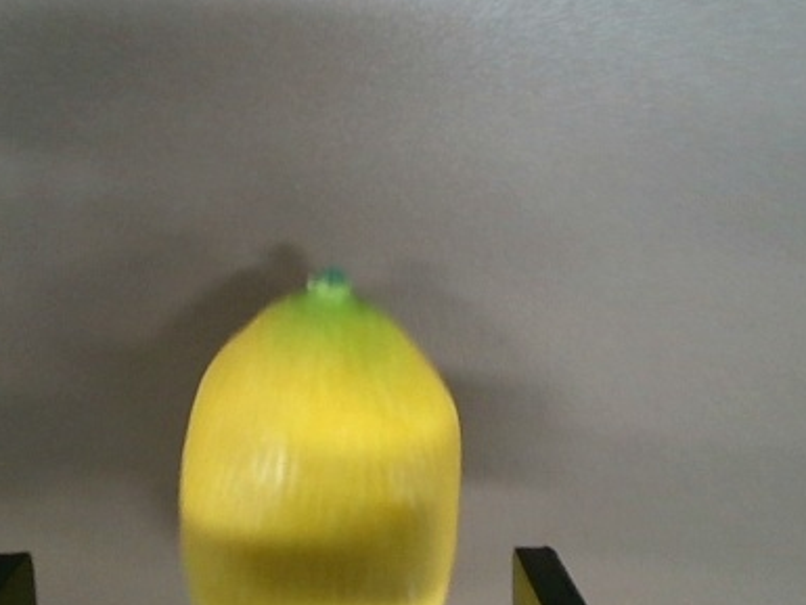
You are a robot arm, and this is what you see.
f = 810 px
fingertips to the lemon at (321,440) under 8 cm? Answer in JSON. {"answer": true}
